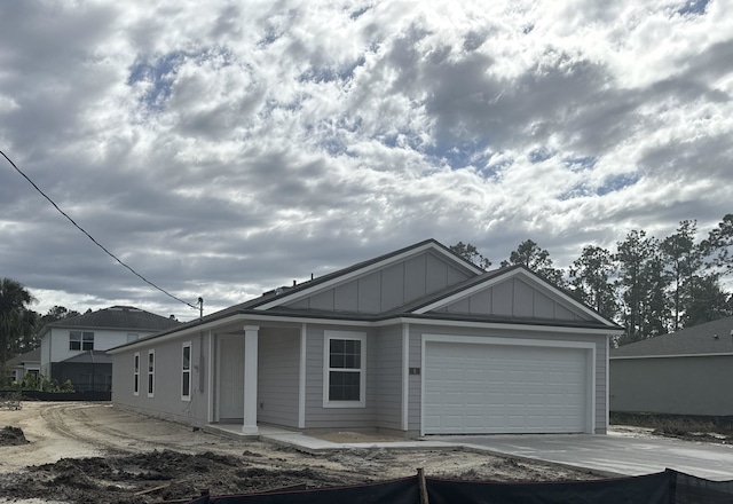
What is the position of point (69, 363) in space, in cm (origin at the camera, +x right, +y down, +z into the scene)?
(-2023, 760, 5328)

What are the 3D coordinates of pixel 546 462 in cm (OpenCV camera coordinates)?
(321, 374, 1392)

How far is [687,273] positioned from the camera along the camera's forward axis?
6259cm

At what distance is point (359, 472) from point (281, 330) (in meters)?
8.42

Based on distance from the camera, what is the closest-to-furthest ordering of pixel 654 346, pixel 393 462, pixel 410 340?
pixel 393 462
pixel 410 340
pixel 654 346

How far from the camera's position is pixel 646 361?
3166cm

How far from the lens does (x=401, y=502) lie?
5926 millimetres

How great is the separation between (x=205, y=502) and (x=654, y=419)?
25521mm

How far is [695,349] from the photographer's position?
95.6 feet

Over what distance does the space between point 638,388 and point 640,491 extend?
26.7m

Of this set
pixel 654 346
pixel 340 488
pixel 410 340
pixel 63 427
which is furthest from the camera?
pixel 654 346

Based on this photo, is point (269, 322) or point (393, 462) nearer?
point (393, 462)

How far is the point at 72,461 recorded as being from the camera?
521 inches

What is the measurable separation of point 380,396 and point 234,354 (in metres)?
5.00

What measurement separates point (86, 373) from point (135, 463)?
43174 millimetres

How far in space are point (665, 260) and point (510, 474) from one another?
55.7m

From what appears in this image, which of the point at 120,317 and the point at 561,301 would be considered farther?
the point at 120,317

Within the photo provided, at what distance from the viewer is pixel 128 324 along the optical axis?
2263 inches

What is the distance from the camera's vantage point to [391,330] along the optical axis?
19.2 meters

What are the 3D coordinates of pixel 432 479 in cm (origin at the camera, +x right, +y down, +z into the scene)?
(51, 176, 606)

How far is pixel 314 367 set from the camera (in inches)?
744

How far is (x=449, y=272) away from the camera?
22.0m
